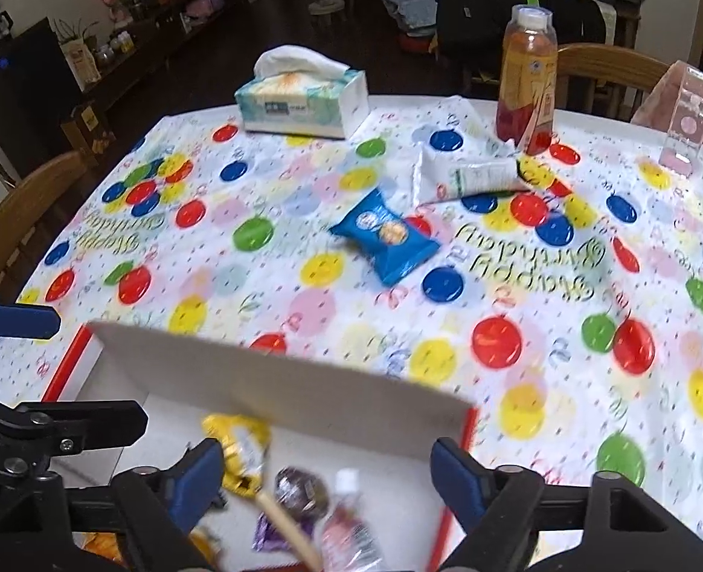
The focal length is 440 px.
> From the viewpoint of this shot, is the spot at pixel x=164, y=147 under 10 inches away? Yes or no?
no
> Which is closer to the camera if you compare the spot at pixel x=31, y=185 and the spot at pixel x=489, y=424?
spot at pixel x=489, y=424
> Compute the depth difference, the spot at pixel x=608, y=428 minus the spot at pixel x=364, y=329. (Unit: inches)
-3.5
